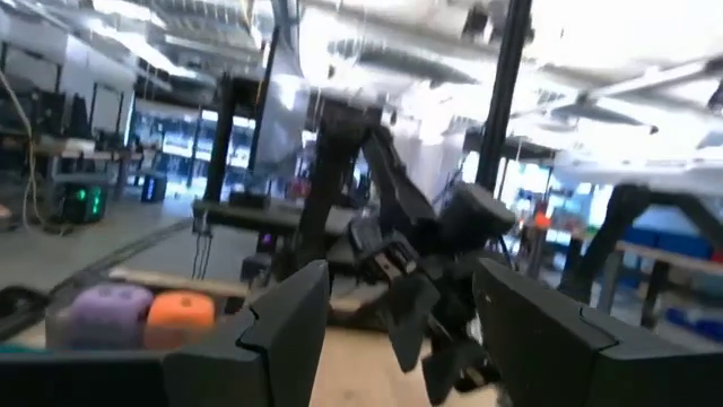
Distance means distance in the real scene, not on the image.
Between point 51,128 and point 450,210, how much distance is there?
510.6 cm

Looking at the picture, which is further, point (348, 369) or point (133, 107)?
point (133, 107)

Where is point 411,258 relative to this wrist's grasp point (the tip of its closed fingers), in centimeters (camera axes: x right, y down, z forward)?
(3.2, 2.6, 21.3)

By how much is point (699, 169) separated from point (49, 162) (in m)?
7.232

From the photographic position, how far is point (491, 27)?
13.488 feet

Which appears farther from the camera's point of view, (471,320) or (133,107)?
(133,107)

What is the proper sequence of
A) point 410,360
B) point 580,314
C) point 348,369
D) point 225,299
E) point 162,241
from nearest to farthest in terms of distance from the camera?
point 580,314
point 410,360
point 348,369
point 225,299
point 162,241

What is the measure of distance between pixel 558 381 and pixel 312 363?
5.3 centimetres

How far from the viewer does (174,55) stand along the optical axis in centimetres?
515.5

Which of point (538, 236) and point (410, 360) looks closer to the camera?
point (410, 360)

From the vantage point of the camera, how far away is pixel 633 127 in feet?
15.870

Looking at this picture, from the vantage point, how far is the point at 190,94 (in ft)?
17.257

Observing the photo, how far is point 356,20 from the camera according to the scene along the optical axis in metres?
4.303

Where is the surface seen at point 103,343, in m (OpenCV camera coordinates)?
(-0.317, 0.165, 0.439)

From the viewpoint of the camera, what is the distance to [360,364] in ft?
1.995

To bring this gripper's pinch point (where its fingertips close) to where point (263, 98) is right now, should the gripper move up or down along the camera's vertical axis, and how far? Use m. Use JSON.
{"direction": "up", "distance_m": 0.314}

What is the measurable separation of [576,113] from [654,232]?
2493 mm

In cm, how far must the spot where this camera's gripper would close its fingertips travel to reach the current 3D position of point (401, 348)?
21.4

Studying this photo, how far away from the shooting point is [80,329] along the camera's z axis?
0.433 metres

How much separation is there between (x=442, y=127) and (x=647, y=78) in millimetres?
2449

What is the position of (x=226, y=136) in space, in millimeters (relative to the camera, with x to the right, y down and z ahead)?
(-424, -219, 1123)

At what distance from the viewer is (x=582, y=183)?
5035 mm

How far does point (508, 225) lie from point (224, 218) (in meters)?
0.909

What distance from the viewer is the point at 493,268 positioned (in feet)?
0.316

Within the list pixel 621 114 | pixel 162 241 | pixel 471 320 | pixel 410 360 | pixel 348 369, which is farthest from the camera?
pixel 621 114

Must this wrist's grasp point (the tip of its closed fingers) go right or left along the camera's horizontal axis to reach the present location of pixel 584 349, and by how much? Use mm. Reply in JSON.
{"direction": "right", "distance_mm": 26}

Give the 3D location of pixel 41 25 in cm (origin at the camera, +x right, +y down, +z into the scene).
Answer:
(-383.7, -215.9, 430.9)
